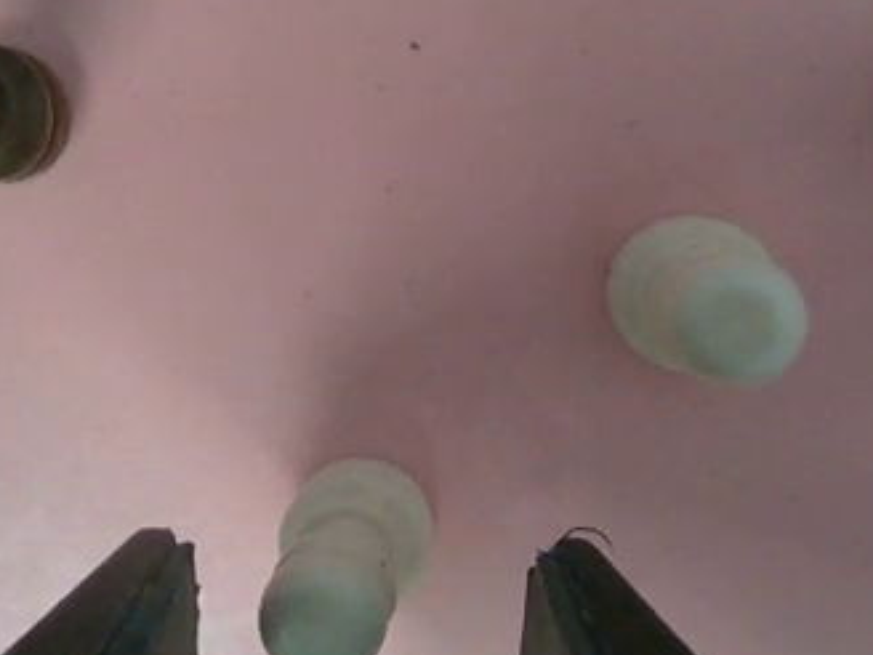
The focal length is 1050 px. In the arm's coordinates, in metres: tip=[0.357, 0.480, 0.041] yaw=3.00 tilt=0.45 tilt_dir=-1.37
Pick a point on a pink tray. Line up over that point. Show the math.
Pink tray: pixel (419, 38)
Going straight down, the gripper lands at: (369, 594)
Error right in the image ~ 0.001 m
Error up in the image ~ 0.054 m
Image right, in the arm's axes = (cos(yaw), sin(yaw)) = (cos(3.00), sin(3.00)) = (-0.990, 0.141)
Image up, in the arm's axes = (-sin(yaw), cos(yaw)) = (-0.141, -0.990)
Move = error right * image right + error up * image up = 0.001 * (-0.990, 0.141) + 0.054 * (-0.141, -0.990) = (-0.009, -0.053) m
Target = tip + move = (0.357, 0.480) + (-0.009, -0.053) = (0.348, 0.427) m
Length of the move = sqrt((-0.009)**2 + (-0.053)**2) = 0.054 m
Lined up before moving (within 0.02 m)? 0.054 >= 0.02, so no
